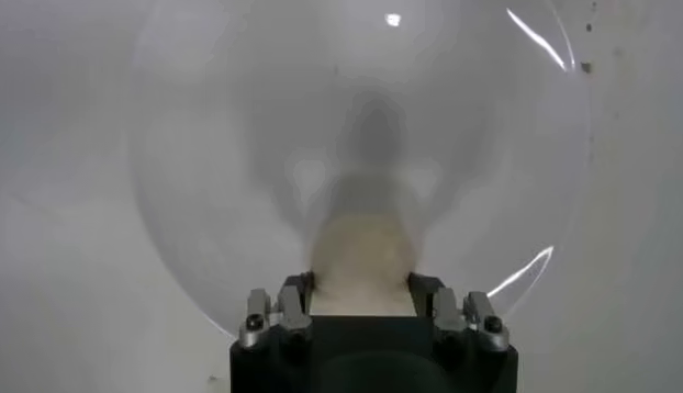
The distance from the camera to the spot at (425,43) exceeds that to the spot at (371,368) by 5.0 inches.
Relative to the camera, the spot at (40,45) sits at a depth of 9.4 inches.
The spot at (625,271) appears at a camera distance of 11.4 inches.
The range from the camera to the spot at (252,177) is 9.9 inches.
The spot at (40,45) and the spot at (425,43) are 10.3 inches apart.
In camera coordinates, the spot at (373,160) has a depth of 10.3 inches.
